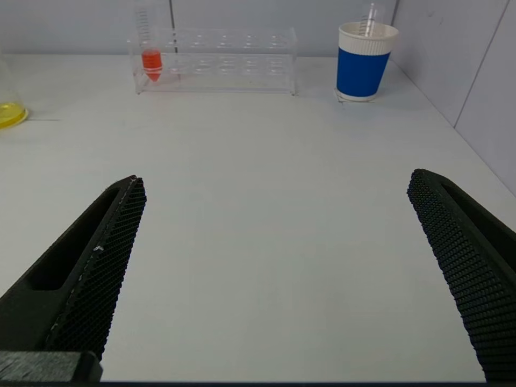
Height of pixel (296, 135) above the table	0.0 centimeters
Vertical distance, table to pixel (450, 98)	2.5 centimeters
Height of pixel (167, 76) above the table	1.6 centimeters
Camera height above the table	21.4 centimeters
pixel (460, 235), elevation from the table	14.7 centimeters
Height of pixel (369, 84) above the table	2.7 centimeters
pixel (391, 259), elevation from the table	0.0 centimeters
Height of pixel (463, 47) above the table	8.6 centimeters
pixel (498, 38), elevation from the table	11.1 centimeters
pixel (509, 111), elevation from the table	6.0 centimeters
